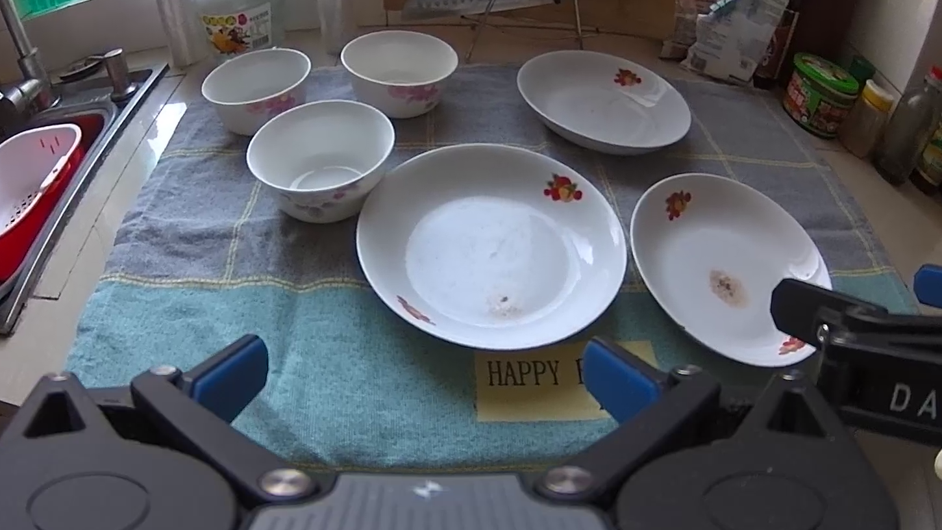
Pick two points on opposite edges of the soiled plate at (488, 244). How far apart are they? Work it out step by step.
Physical size ≈ 18.5 cm
Edge pixels: (362, 209), (621, 283)
Size in pixels = sqrt((621 - 362)^2 + (283 - 209)^2) = 269 px
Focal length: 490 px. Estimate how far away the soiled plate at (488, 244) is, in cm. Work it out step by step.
Distance from the camera = focal length * physical size / size in pixels = 490 * 18.5 / 269 = 33.7 cm
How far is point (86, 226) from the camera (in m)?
0.382
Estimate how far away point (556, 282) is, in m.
0.329
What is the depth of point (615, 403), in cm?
11.5
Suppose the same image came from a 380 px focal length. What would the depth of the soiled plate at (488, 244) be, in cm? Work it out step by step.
Distance from the camera = focal length * physical size / size in pixels = 380 * 18.5 / 269 = 26.1 cm
